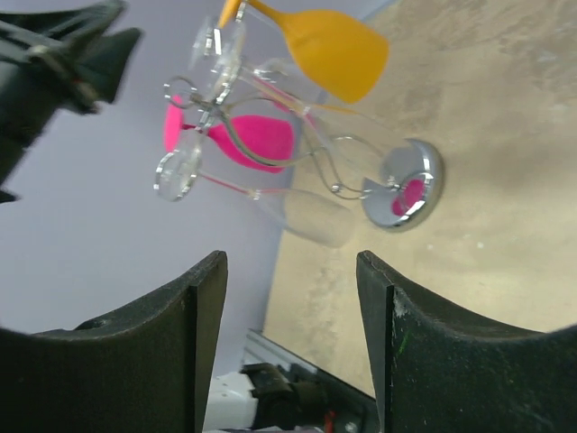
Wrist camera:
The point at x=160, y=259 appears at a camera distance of 74.7 cm.
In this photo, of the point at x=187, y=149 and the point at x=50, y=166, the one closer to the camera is the point at x=187, y=149.
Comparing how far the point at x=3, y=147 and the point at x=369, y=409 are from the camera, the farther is the point at x=369, y=409.
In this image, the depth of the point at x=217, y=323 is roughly 13.1 cm.
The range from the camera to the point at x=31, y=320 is 64.3 cm.
